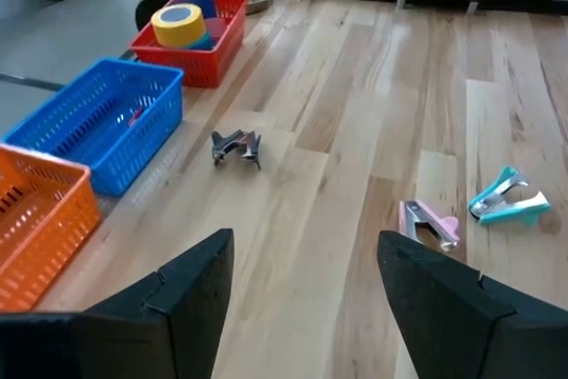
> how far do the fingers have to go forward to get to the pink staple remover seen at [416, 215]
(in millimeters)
Roughly 165 millimeters ahead of the tips.
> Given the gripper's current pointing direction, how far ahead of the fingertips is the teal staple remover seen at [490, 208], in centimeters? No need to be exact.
17 centimeters in the pointing direction.
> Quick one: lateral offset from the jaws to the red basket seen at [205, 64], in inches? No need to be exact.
Roughly 4 inches to the left.
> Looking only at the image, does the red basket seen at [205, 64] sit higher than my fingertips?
Yes.
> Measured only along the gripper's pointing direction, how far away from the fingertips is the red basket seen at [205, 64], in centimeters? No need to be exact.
The red basket seen at [205, 64]: 34 centimeters.
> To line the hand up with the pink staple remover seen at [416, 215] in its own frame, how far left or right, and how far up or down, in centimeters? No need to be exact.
To center the pink staple remover seen at [416, 215] on the tool axis, the gripper moves 11 centimeters to the right and 6 centimeters down.
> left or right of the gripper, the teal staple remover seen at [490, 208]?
Right, I think.
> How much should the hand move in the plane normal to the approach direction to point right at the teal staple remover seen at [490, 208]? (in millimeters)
It's 171 millimeters to the right and 56 millimeters down in the gripper's frame.
